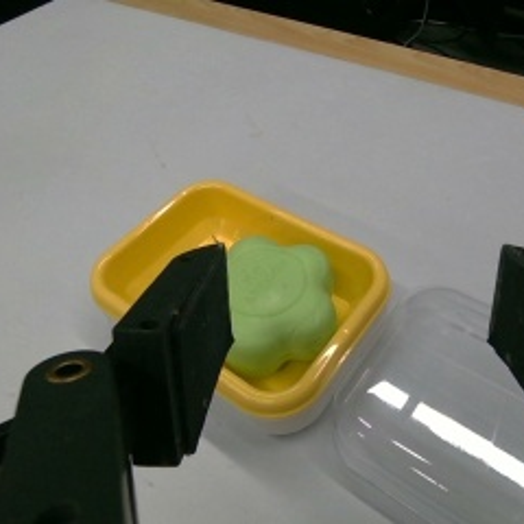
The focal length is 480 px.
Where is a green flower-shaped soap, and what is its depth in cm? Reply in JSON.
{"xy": [280, 280], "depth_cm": 20.4}
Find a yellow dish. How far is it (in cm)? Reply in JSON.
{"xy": [212, 212], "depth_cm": 26.9}
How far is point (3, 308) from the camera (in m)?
0.262
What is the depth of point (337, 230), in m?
0.283
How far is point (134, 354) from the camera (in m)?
0.069
